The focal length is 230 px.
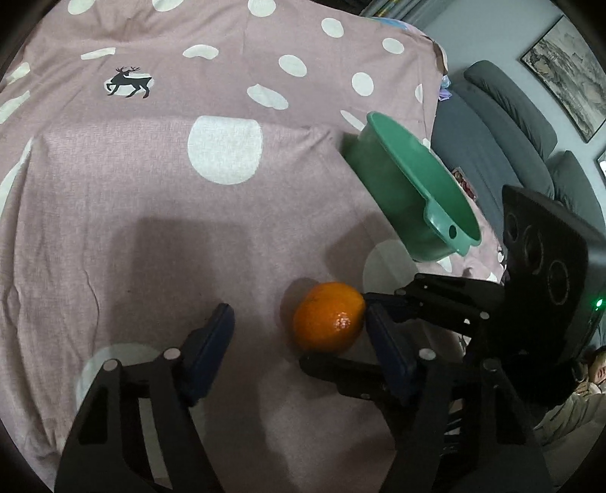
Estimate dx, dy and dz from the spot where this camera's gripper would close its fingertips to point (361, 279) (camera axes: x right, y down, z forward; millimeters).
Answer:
(44, -11, 42)

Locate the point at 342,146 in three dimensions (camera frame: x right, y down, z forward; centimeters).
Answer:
(4.5, -11.6, 24.7)

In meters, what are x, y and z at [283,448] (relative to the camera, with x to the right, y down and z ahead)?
(-0.011, 0.109, 0.092)

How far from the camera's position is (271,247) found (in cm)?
16.0

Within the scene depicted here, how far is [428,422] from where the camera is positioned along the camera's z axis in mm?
42

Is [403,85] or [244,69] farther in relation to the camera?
[403,85]

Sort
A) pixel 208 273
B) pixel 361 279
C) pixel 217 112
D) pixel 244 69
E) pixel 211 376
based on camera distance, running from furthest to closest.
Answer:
1. pixel 244 69
2. pixel 217 112
3. pixel 361 279
4. pixel 208 273
5. pixel 211 376

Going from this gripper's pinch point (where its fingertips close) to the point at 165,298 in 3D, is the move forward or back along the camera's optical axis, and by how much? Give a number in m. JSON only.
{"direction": "back", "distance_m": 0.023}

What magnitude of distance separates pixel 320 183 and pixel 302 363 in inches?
5.96

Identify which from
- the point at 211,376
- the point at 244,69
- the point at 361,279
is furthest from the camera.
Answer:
the point at 244,69

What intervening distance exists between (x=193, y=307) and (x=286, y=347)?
5.8cm

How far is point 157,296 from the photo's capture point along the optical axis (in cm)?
10.5

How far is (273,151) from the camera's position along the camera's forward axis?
200 millimetres

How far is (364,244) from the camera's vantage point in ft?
0.61

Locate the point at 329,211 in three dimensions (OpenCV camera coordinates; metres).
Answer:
(0.021, -0.030, 0.192)

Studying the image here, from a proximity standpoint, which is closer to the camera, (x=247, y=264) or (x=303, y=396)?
(x=303, y=396)

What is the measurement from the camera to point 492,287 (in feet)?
0.42

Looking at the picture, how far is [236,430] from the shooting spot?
0.291 feet

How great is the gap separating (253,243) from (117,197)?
0.328 ft

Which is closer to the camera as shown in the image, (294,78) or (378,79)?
(294,78)

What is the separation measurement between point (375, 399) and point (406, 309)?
66mm

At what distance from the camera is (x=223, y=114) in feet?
0.70

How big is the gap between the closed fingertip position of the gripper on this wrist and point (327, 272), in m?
0.04

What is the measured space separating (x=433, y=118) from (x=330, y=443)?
848 mm

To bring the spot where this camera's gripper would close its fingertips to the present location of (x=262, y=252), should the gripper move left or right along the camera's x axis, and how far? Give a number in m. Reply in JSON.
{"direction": "left", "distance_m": 0.028}

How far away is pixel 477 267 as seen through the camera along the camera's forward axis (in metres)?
0.40

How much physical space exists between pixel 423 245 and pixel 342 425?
0.17m
